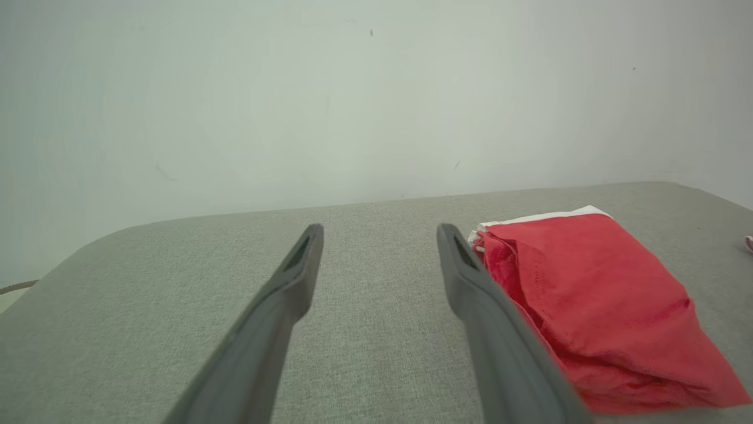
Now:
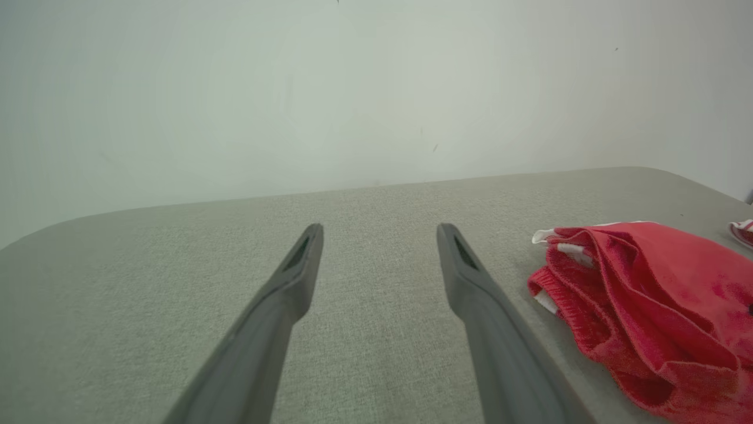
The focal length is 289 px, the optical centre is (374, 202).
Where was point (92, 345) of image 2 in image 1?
[175, 331]
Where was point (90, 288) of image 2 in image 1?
[166, 284]
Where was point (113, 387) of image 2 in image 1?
[198, 364]
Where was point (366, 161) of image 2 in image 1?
[392, 176]
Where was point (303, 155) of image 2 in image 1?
[335, 170]
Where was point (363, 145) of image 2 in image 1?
[390, 160]
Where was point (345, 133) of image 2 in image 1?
[373, 150]
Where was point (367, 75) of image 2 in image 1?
[395, 97]
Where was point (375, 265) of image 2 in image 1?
[409, 269]
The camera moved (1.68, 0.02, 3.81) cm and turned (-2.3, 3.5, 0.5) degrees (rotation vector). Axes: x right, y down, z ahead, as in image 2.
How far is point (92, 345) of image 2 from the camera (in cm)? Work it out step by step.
Same point in image 1: (175, 331)
Lens distortion: too large to triangulate
Estimated depth ~ 18.4 cm
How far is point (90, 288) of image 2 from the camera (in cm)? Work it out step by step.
Same point in image 1: (166, 284)
Lens distortion: too large to triangulate
Estimated depth ~ 23.2 cm
